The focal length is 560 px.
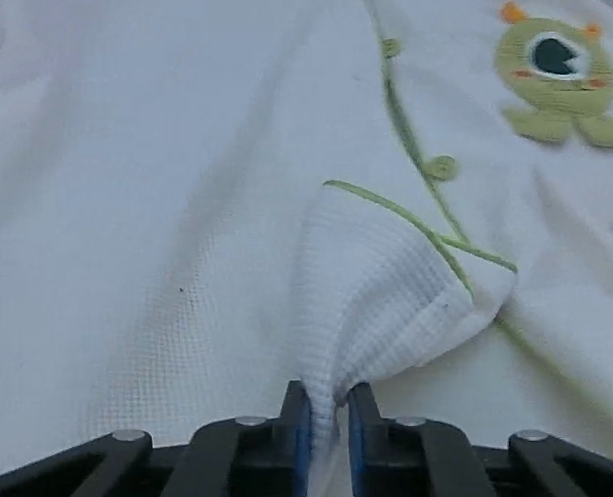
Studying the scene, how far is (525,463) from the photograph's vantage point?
0.273 feet

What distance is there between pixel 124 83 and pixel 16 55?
7.2 cm

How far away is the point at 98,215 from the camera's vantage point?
248 millimetres

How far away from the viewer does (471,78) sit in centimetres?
36.3

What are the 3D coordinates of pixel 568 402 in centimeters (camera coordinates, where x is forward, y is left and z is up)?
(23.5, -12.4, -7.2)

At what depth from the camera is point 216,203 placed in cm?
26.2

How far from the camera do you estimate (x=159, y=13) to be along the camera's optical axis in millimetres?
353

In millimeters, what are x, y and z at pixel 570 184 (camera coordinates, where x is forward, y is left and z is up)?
(319, -165, 43)

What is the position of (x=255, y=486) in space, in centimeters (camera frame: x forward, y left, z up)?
(9.3, 1.0, -4.3)

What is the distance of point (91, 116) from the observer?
0.935ft

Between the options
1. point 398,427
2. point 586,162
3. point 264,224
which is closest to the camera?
point 398,427

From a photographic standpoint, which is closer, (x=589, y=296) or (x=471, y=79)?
(x=589, y=296)

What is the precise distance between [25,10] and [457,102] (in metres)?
0.289

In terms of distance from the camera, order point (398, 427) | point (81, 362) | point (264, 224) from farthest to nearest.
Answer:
point (264, 224) → point (81, 362) → point (398, 427)

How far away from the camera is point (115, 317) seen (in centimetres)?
21.7

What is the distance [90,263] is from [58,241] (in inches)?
0.88

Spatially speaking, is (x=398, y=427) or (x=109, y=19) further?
(x=109, y=19)

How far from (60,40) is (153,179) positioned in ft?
0.443

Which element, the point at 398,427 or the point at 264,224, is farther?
the point at 264,224

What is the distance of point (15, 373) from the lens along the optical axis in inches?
7.78

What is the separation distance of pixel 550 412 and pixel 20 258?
25.4 cm

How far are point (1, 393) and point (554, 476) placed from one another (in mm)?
199

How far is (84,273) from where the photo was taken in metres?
0.229
